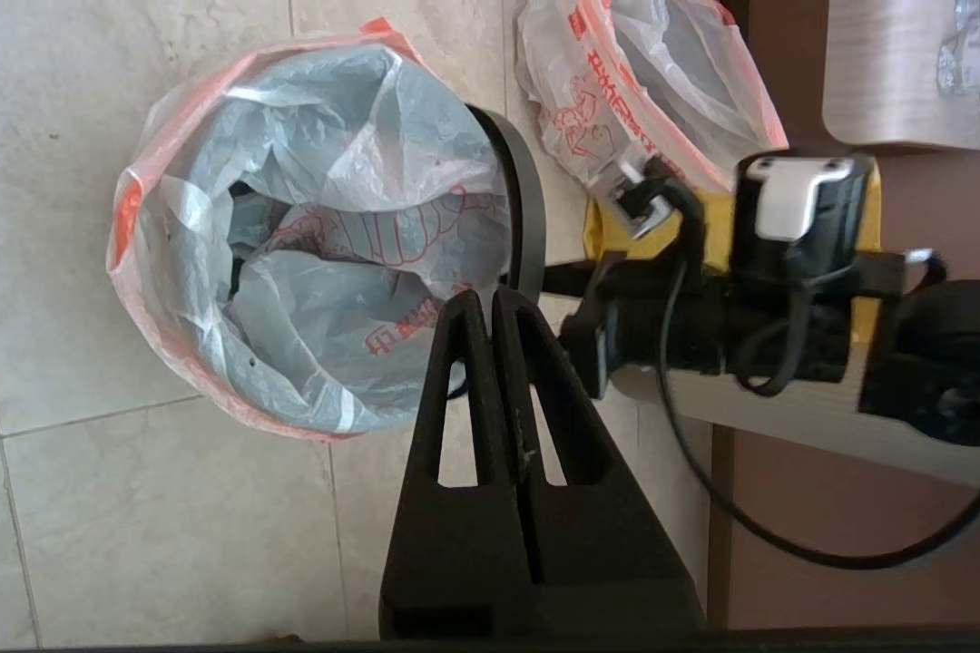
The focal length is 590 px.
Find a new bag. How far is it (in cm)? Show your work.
Position in the image: (330, 180)
Edges: (169, 368), (459, 99)
Span in the image = √((459 - 169)² + (368 - 99)²) = 396 px
True span ≈ 25.0 cm
Depth = focal length × true span / span in the image = 590 × 25.0 / 396 = 37.2 cm
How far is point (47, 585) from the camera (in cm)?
53.8
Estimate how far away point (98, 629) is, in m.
0.567
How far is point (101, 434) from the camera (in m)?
0.551
